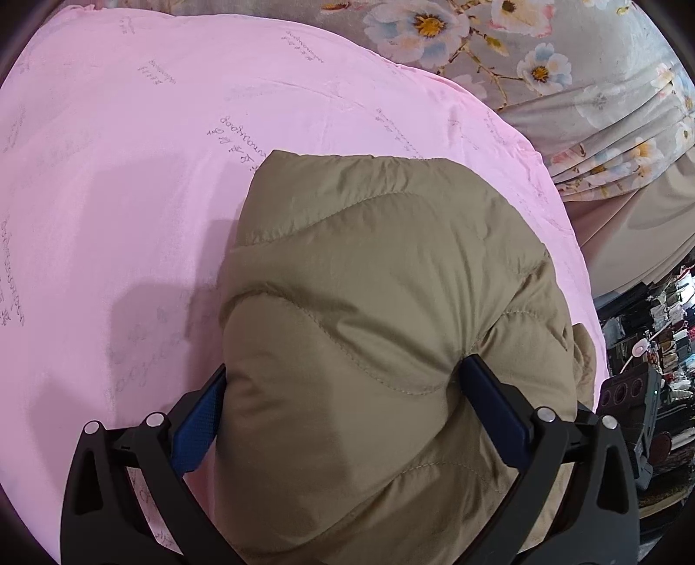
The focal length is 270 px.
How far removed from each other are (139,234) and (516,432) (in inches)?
8.51

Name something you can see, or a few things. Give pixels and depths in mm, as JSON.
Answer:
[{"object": "pink sheet", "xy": [130, 174], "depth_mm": 144}, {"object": "folded puffy jacket", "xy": [391, 304], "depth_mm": 89}]

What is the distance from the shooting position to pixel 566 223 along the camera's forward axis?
59.6cm

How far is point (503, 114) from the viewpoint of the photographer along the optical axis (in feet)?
1.772

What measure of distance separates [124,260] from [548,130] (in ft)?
3.050

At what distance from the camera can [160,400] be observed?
10.7cm

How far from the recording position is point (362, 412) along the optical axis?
0.079m

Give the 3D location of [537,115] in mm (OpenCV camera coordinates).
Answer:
(533, -464, 495)

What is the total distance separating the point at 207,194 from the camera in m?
0.169

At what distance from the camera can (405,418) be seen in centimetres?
8.6

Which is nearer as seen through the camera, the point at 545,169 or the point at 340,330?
the point at 340,330

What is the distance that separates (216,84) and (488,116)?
24.97 inches

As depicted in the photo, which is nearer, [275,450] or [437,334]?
[275,450]

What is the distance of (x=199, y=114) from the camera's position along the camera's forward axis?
0.651ft

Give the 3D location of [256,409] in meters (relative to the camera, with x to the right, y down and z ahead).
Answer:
(-0.030, 0.042, 0.078)

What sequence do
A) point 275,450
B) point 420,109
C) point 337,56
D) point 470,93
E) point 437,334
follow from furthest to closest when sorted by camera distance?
point 470,93 > point 420,109 > point 337,56 > point 437,334 > point 275,450

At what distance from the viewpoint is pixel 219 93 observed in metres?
0.221
